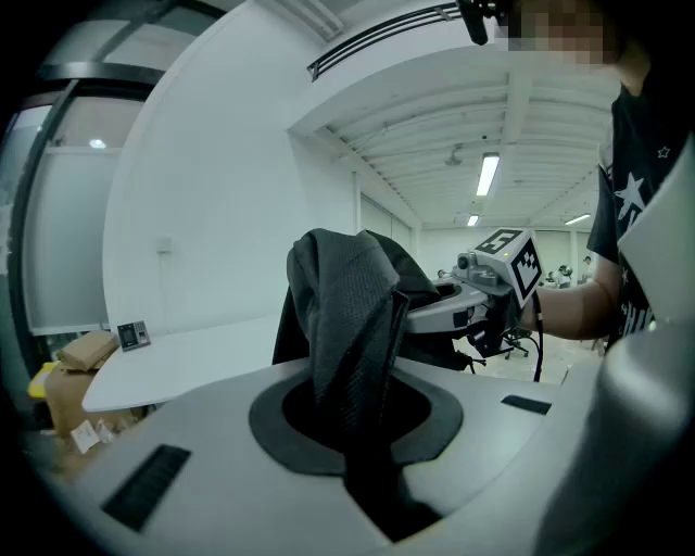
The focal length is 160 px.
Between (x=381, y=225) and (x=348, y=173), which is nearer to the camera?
(x=348, y=173)

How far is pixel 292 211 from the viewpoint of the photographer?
1385 millimetres

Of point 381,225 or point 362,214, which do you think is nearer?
point 362,214

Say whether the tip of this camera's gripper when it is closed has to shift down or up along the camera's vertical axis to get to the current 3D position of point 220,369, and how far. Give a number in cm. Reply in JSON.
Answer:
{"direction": "down", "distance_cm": 44.7}

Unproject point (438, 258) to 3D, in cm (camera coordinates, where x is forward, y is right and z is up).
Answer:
(506.1, 295.5, 59.3)

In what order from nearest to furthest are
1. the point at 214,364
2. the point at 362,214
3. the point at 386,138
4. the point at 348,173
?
the point at 214,364, the point at 386,138, the point at 348,173, the point at 362,214

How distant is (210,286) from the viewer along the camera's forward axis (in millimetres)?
861

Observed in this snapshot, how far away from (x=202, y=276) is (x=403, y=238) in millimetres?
4823

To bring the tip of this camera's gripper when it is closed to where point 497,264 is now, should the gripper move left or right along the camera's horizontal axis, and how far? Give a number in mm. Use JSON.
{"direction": "right", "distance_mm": 165}

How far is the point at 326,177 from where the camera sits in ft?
5.639

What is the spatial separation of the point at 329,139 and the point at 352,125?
0.303m

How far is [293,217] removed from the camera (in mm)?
1398

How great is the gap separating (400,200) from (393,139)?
6.648ft

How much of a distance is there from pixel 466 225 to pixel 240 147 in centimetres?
592.7

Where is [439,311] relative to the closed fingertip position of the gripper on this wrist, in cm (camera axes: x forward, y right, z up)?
(5.2, 8.9, 1.6)

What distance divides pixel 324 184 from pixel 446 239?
4.875 meters

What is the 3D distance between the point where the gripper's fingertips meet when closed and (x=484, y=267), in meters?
0.189

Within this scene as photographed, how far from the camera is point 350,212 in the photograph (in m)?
2.153

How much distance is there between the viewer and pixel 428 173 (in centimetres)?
236.6

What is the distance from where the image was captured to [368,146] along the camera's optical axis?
1802mm

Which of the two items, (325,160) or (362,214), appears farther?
(362,214)

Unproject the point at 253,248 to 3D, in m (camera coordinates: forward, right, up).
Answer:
(1.108, -0.712, 0.213)

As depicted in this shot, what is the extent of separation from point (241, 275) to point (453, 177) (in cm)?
342.1

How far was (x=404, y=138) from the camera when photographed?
1602 millimetres

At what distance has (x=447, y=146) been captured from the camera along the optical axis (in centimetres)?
160.6

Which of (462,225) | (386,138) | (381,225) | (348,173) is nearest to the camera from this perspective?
(386,138)

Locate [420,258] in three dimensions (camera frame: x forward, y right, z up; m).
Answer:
(5.374, 2.459, 0.614)
